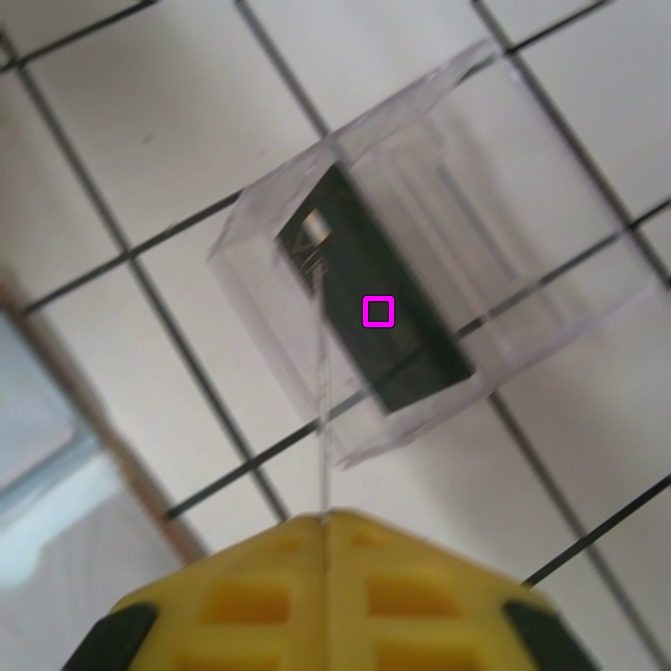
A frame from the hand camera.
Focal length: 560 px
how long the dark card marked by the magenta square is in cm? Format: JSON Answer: {"value_cm": 8.4}
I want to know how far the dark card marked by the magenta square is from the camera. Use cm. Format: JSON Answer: {"value_cm": 19.7}
